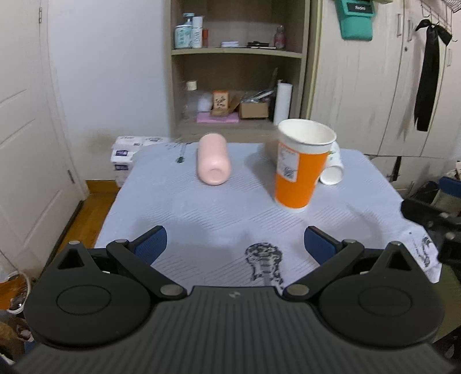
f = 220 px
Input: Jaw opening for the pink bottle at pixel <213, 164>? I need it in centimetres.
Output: 5.7 cm, roughly.
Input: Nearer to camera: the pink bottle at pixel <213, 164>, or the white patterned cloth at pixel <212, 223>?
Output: The white patterned cloth sits closer.
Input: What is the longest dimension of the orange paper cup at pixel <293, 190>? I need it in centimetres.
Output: My estimate is 14.3 cm.
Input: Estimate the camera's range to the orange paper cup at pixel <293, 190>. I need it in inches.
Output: Somewhere near 12.3 in.
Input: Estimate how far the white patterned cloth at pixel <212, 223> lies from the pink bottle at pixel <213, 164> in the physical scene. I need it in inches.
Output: approx 4.1 in
